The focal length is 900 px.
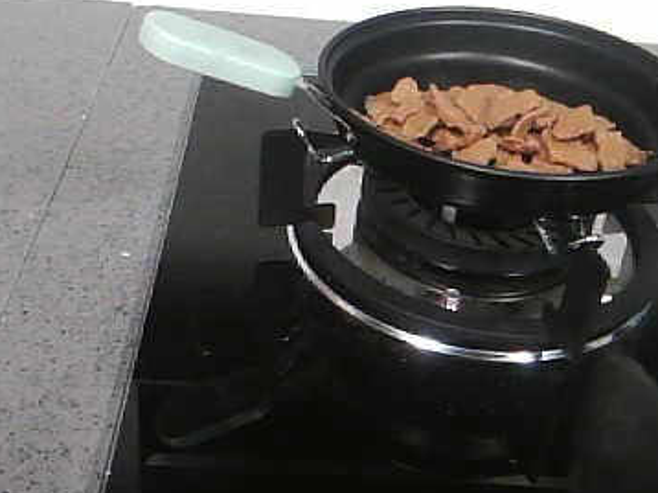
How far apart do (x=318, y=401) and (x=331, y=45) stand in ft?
0.540

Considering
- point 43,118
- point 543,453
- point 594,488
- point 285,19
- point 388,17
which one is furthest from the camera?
point 285,19

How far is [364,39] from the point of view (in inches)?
17.13

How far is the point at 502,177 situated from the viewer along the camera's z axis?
33.0 centimetres

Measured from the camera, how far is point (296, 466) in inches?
12.79

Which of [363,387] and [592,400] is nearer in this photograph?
[592,400]

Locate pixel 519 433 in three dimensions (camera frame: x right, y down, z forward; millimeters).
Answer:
(72, 71, 347)

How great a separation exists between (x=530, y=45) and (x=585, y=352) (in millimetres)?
166

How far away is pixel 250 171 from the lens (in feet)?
1.579

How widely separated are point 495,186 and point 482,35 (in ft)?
0.514

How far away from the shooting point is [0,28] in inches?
23.73

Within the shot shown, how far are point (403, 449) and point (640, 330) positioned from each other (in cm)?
13.6

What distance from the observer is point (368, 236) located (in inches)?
16.42

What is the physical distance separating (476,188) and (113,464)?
0.544 ft

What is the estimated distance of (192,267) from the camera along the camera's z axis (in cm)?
41.1

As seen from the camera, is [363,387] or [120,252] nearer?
[363,387]

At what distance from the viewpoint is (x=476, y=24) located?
18.25 inches

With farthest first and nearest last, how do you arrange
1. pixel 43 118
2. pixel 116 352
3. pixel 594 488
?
pixel 43 118 → pixel 116 352 → pixel 594 488

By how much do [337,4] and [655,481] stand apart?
60.4 cm

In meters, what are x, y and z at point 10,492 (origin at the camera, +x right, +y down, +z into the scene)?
(-0.110, 0.084, 0.310)

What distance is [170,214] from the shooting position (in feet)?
1.456

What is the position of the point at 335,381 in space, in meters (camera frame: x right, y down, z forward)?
(0.003, 0.054, 0.361)

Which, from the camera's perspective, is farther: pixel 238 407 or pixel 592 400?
pixel 238 407
